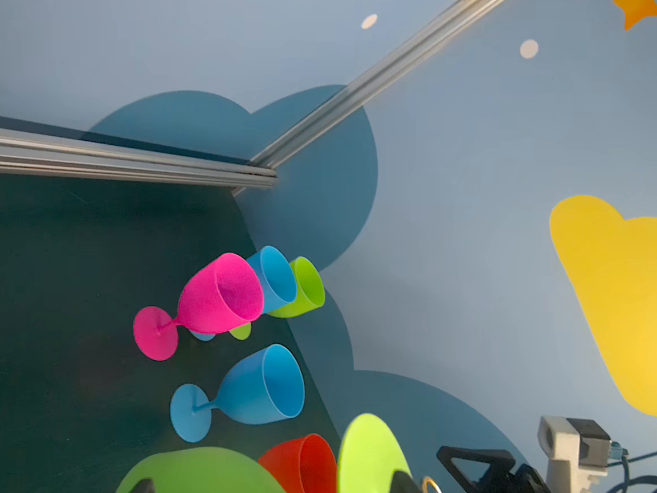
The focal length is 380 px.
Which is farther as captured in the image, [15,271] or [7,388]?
[15,271]

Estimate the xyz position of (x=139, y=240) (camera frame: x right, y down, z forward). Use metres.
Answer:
(-0.290, -0.006, 0.549)

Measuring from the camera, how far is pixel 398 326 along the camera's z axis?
32.15 inches

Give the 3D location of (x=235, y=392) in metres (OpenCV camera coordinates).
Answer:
(-0.112, 0.164, 0.435)

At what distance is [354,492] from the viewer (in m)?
0.156

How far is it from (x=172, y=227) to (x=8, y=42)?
13.79 inches

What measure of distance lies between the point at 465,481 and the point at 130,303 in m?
0.458

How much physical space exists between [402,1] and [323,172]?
0.322 meters

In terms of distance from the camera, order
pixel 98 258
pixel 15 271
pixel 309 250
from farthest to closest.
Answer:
pixel 309 250, pixel 98 258, pixel 15 271

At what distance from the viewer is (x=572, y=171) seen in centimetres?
69.1

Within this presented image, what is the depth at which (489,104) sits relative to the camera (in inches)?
28.24

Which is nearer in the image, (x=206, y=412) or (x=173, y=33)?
(x=173, y=33)

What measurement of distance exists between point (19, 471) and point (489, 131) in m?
0.787

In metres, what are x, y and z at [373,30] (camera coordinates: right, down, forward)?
(0.062, -0.303, 0.623)

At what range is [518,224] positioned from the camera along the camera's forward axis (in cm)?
72.4

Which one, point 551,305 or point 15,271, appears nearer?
point 15,271

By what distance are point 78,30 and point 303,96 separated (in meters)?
0.413

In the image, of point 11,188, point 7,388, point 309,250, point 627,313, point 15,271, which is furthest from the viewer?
point 309,250

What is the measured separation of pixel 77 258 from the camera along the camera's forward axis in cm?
44.6

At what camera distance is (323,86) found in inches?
27.90

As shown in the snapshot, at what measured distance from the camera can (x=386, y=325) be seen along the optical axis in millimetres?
824

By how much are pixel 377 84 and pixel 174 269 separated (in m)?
0.486

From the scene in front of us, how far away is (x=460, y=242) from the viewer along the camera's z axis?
0.758 meters
